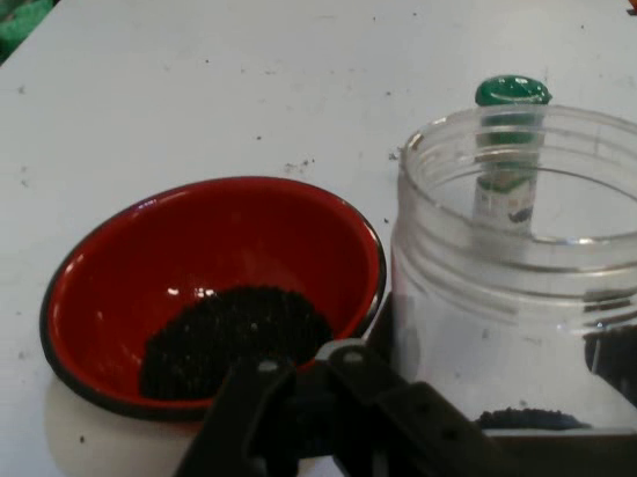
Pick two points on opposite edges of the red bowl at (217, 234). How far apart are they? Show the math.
Actual size ≈ 15.2 cm
Edge pixels: (54, 370), (358, 211)
Apparent size = √((358 - 54)² + (370 - 211)²) = 343 px
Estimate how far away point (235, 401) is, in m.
0.125
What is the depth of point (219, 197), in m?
0.379
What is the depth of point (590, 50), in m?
0.605
